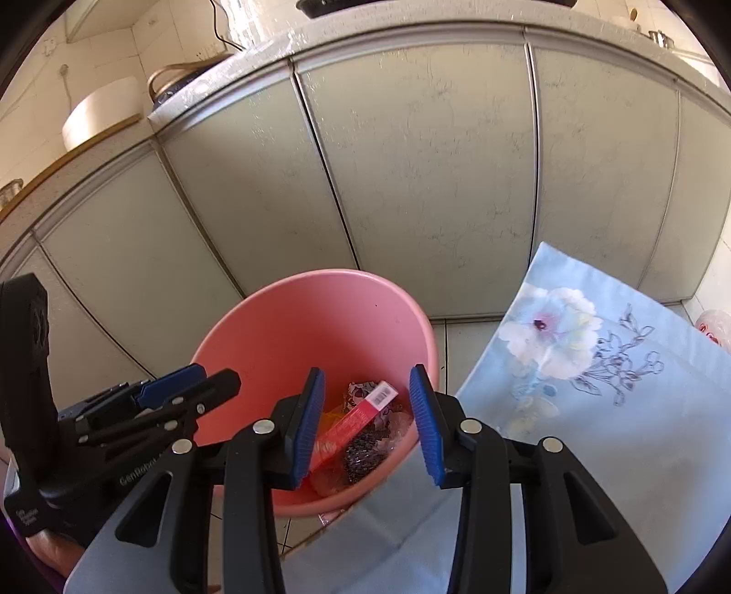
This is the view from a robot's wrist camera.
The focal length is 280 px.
Operator: Depth check: which is nearer the camera, the box @ (x=360, y=418) or the blue floral cloth @ (x=594, y=365)?
Robot: blue floral cloth
Operator: Depth check: which is nearer the camera, the spot at pixel (x=293, y=93) or the steel wool @ (x=365, y=449)?
Robot: steel wool @ (x=365, y=449)
Operator: Depth check: which is nearer the camera, the bin @ (x=297, y=329) or the spot at pixel (x=394, y=108)?
Robot: bin @ (x=297, y=329)
Operator: Depth check: which is nearer the camera, the spot at pixel (x=391, y=166) or the spot at pixel (x=358, y=82)?
Robot: spot at pixel (x=358, y=82)
Operator: Depth check: which is nearer the camera, the spot at pixel (x=327, y=121) or the spot at pixel (x=493, y=108)?
Robot: spot at pixel (x=493, y=108)
Operator: How far away from the viewer does the spot at pixel (x=282, y=296) sit? Report lengths in m. Number only.
Robot: 0.283
Operator: If you stretched a string from the bin @ (x=297, y=329) straight to the box @ (x=360, y=418), how long would it be? Report lengths in m. Number only.
Robot: 0.120
